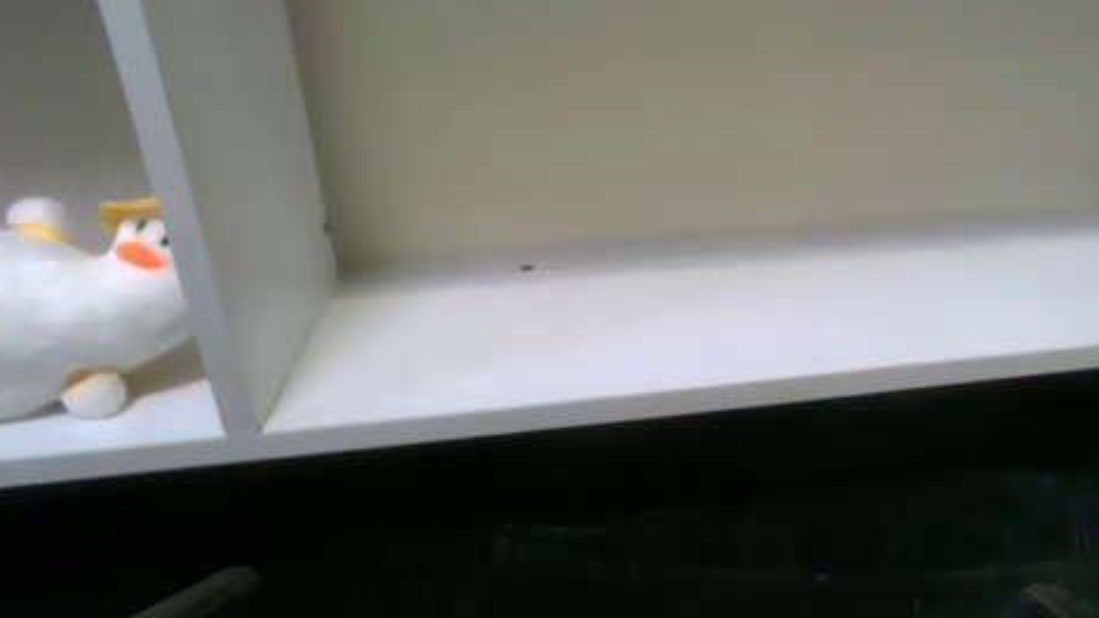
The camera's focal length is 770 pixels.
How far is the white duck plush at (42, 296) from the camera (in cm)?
31.2
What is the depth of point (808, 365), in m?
0.336
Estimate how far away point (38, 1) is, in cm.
36.8
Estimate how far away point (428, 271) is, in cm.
44.9
